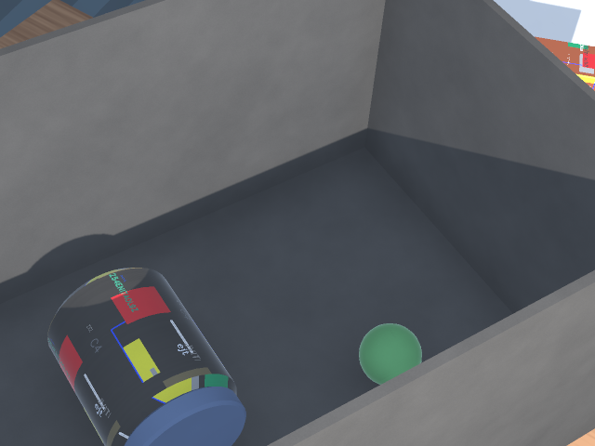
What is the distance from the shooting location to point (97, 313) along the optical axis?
2.147 ft

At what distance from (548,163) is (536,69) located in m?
0.063

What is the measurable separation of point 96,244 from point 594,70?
1.315 feet

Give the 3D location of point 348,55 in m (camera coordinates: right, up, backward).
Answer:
(0.037, 0.123, -0.778)

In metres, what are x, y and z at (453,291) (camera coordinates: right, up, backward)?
(0.115, -0.051, -0.784)

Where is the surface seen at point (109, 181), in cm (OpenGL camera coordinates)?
(-13.0, 2.9, -73.0)

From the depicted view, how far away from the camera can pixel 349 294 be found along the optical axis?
0.778m

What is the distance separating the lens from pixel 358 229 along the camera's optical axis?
0.818m

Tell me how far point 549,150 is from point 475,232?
0.129 m

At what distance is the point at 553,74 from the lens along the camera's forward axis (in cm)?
62.8

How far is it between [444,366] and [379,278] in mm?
300

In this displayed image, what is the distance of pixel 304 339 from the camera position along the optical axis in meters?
0.750

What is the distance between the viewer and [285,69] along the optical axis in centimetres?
75.0

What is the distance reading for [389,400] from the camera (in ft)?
1.578

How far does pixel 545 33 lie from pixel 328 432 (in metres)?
0.831

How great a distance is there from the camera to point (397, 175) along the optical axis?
844 millimetres

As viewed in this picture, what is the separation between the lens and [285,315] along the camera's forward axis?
763 millimetres
